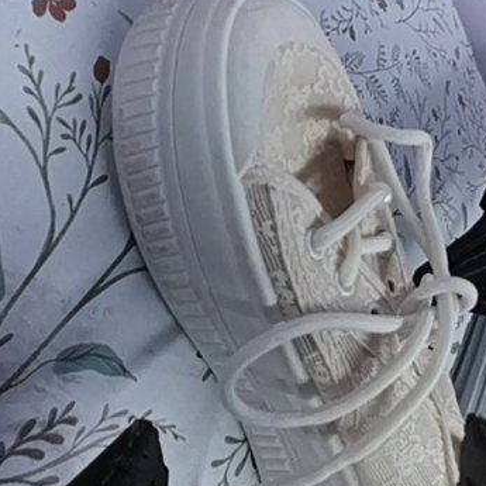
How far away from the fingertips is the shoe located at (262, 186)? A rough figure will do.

7 cm

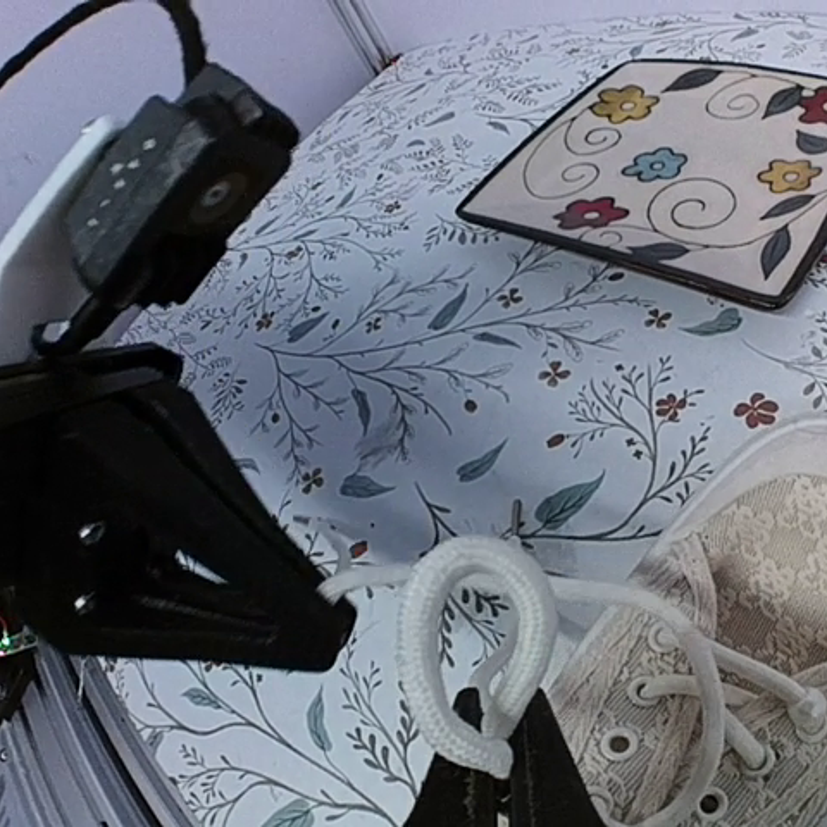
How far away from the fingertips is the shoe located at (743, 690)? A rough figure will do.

7 cm

